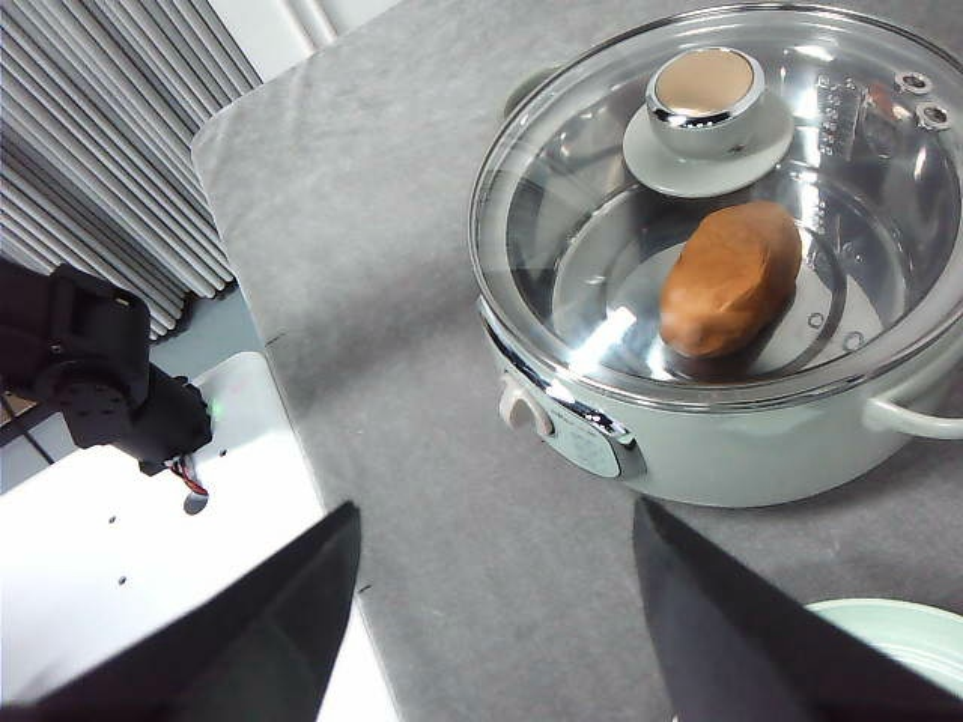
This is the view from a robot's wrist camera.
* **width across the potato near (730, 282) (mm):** 61
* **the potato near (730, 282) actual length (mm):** 89
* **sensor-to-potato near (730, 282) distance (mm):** 330
